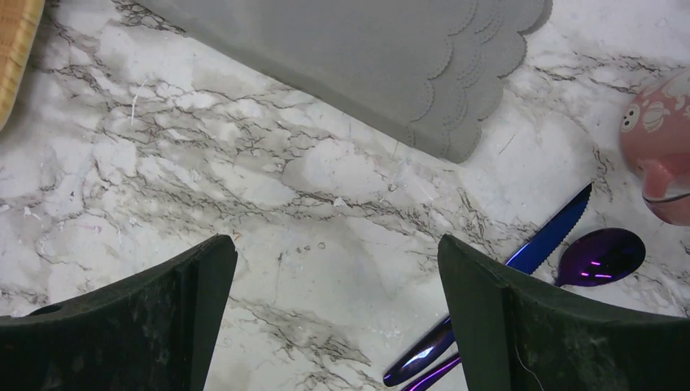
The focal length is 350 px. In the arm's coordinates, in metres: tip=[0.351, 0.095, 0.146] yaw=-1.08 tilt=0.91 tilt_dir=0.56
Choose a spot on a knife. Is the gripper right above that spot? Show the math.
Knife: at (538, 248)
Spot straight below the gripper: (357, 227)
Error right in the image ≈ 0.135 m
Error up in the image ≈ -0.017 m
Image right, in the arm's axes = (cos(yaw), sin(yaw)) = (cos(-1.08), sin(-1.08)) = (0.471, -0.882)
Image up, in the arm's axes = (-sin(yaw), cos(yaw)) = (0.882, 0.471)
Move = error right · image right + error up · image up = 0.135 · (0.471, -0.882) + (-0.017) · (0.882, 0.471) = (0.049, -0.127) m
Target = tip + move = (0.351, 0.095) + (0.049, -0.127) = (0.400, -0.032) m
Length of the move = √(0.049² + (-0.127)²) = 0.136 m
Lined up (within 0.02 m)? 0.136 ≥ 0.02, so no
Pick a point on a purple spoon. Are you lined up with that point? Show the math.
Purple spoon: at (602, 257)
Spot straight below the gripper: (357, 227)
Error right in the image ≈ 0.172 m
Error up in the image ≈ -0.020 m
Image right, in the arm's axes = (cos(yaw), sin(yaw)) = (cos(-1.08), sin(-1.08)) = (0.471, -0.882)
Image up, in the arm's axes = (-sin(yaw), cos(yaw)) = (0.882, 0.471)
Move = error right · image right + error up · image up = 0.172 · (0.471, -0.882) + (-0.020) · (0.882, 0.471) = (0.063, -0.161) m
Target = tip + move = (0.351, 0.095) + (0.063, -0.161) = (0.414, -0.066) m
Length of the move = √(0.063² + (-0.161)²) = 0.173 m
Lined up (within 0.02 m)? 0.173 ≥ 0.02, so no
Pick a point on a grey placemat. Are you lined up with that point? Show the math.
Grey placemat: at (403, 60)
Spot straight below the gripper: (357, 227)
Error right in the image ≈ 0.038 m
Error up in the image ≈ 0.125 m
Image right, in the arm's axes = (cos(yaw), sin(yaw)) = (cos(-1.08), sin(-1.08)) = (0.471, -0.882)
Image up, in the arm's axes = (-sin(yaw), cos(yaw)) = (0.882, 0.471)
Move = error right · image right + error up · image up = 0.038 · (0.471, -0.882) + 0.125 · (0.882, 0.471) = (0.128, 0.025) m
Target = tip + move = (0.351, 0.095) + (0.128, 0.025) = (0.479, 0.120) m
Length of the move = √(0.128² + 0.025²) = 0.130 m
Lined up (within 0.02 m)? 0.130 ≥ 0.02, so no
